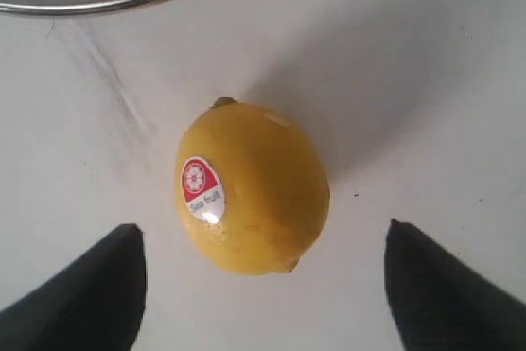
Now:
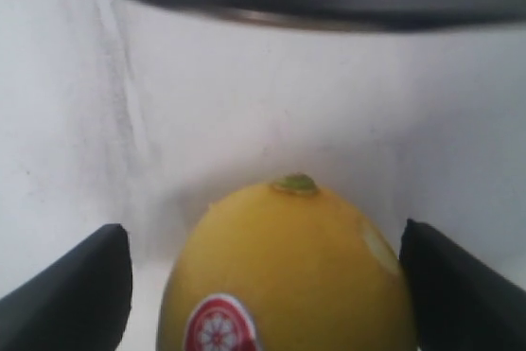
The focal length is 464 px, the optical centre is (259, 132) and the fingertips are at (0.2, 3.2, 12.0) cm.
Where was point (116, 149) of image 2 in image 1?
[129, 132]
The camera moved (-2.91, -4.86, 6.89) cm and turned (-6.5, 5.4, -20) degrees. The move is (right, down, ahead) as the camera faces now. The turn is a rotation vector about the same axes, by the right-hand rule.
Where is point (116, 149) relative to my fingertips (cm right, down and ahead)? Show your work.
Same point in image 1: (129, 132)
Lens distortion: small
Without the rotation = (129, 132) rotated by (6.5, -5.4, 20) degrees = (97, 25)
Shift in y = 25 − 149 = -124 px
Pixels from centre = 25 − 132 = -107 px
Depth = (focal length × move down − pixels from centre × move ahead) / shift = (464 × (-4.86) − (-107) × 6.89) / (-124) = (-2255.04 − (-737.23)) / (-124) = -1517.81 / (-124) = 12.2 cm
Right of the camera = (x − centre x) × depth / focal length = (116 − 259) × 12.2 / 464 = -3.8 cm
Down from the camera = (y − centre y) × depth / focal length = (149 − 132) × 12.2 / 464 = 0.4 cm
From the fingertips = (right, down, depth) − fingertips = (-3.8, 0.4, 12.2) − (0.2, 3.2, 12.0) = (-4.0, -2.8, 0.2) cm
Would closing now pinch that exact spot? no
